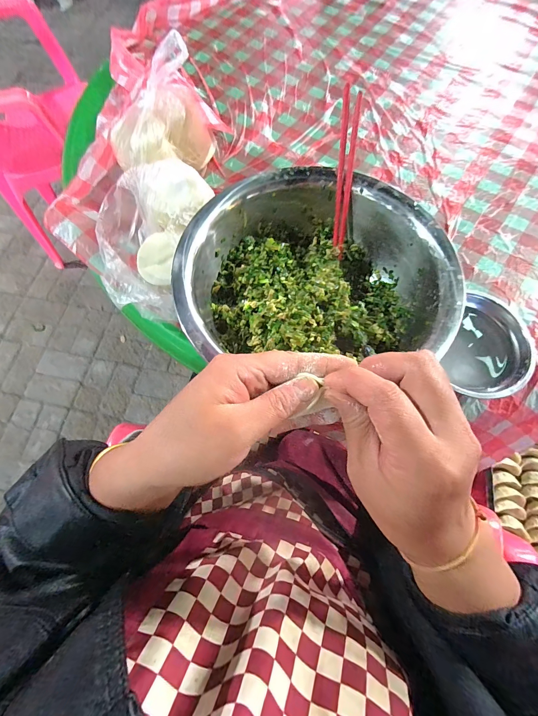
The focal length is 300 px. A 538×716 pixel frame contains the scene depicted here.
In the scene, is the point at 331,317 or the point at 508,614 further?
the point at 331,317

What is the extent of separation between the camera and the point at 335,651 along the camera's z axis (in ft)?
0.671

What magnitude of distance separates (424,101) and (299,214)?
44.4cm

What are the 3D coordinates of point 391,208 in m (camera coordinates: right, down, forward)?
(0.145, -0.177, 0.358)

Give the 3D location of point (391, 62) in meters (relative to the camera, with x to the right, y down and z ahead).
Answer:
(0.261, -0.631, 0.645)

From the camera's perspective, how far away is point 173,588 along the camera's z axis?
22.6 cm

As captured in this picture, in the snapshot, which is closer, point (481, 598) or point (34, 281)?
point (481, 598)

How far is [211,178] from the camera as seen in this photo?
518 millimetres

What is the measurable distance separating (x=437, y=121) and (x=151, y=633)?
0.839m

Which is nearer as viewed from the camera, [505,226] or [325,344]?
[325,344]

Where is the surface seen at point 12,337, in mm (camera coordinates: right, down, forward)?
(-966, -79, 1137)

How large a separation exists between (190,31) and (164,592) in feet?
3.276

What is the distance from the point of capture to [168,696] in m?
0.172

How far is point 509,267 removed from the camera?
1.459 feet

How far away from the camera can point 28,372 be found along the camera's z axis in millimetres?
1111

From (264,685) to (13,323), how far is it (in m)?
1.440

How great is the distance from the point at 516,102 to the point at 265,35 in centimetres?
53.9

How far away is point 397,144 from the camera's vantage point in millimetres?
558

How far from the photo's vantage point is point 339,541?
39.1 centimetres

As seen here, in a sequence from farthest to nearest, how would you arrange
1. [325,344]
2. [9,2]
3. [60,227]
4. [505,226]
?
[9,2], [505,226], [60,227], [325,344]

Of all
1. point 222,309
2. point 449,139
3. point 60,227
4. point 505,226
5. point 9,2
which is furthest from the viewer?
point 9,2

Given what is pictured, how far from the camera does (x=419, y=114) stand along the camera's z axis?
0.585m

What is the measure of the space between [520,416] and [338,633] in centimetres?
34.0
